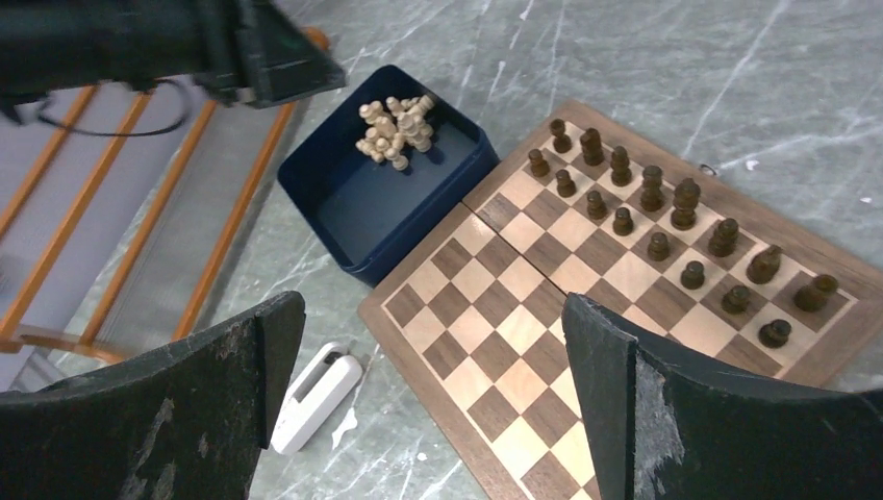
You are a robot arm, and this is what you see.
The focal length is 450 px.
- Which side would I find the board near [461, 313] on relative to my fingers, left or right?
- right
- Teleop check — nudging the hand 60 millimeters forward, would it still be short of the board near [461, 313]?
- yes
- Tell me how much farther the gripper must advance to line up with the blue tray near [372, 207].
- 0.274 meters
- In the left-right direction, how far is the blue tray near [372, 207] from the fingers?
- 0.081 meters left
